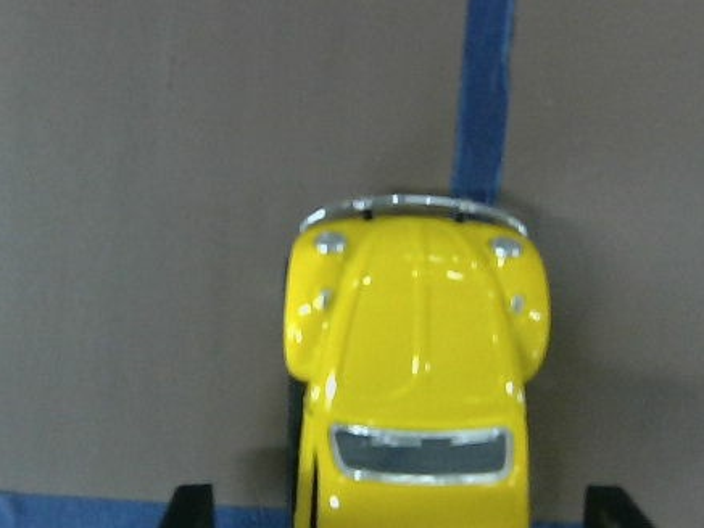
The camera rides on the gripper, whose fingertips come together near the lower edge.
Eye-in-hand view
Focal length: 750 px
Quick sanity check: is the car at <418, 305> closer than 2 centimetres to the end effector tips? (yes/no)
No.
